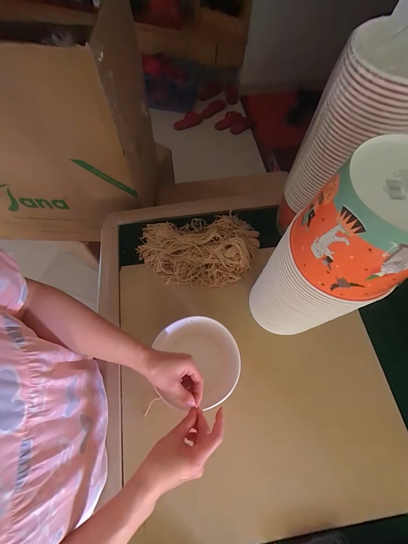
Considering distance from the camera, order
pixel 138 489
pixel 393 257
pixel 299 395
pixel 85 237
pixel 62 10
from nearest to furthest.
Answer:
pixel 393 257, pixel 138 489, pixel 299 395, pixel 85 237, pixel 62 10

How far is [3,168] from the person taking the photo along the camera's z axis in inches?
26.24

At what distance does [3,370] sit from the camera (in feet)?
0.761

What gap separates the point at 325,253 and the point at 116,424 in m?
0.532

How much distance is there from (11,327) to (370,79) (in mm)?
534

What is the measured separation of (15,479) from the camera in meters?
0.224

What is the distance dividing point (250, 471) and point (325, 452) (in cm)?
16.1

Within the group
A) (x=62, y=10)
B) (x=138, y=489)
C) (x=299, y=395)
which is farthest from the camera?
(x=62, y=10)

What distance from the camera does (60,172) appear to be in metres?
0.671

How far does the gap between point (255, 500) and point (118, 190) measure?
0.834 m

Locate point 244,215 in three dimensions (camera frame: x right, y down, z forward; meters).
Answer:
(0.118, -0.169, 0.722)

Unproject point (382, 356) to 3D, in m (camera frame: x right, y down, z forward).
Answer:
(0.551, 0.259, 0.757)

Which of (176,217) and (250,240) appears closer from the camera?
(250,240)

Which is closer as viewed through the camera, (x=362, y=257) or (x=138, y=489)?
(x=362, y=257)

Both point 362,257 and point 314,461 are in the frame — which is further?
point 314,461

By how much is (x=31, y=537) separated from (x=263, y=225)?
0.686m

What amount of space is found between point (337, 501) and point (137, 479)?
1.342ft

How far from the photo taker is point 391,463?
0.470 metres

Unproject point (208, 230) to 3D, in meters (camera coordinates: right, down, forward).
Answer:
(0.011, -0.114, 0.656)

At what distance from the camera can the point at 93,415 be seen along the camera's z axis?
1.294 feet

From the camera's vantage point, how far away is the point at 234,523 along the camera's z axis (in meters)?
0.462

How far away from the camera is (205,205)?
0.724 meters

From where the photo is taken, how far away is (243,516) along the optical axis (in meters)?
0.469
